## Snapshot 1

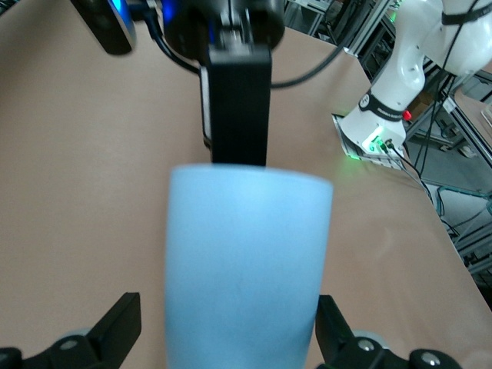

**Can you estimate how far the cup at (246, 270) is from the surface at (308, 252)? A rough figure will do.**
28 mm

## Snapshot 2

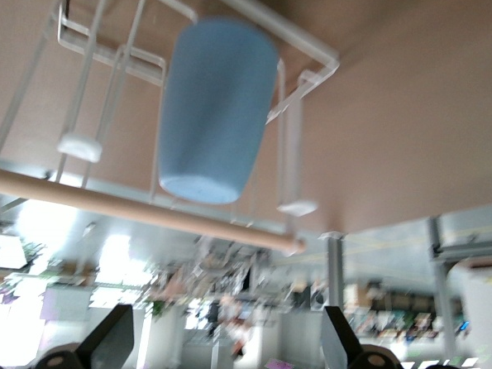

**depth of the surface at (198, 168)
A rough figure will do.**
190 mm

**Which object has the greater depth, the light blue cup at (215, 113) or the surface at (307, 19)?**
the surface at (307, 19)

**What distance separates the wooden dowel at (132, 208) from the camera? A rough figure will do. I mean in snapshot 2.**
218 mm

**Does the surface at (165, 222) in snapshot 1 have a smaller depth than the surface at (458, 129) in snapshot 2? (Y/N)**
N

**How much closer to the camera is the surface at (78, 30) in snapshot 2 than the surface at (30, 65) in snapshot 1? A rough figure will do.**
377 mm

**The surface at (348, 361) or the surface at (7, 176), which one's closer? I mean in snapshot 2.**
the surface at (348, 361)

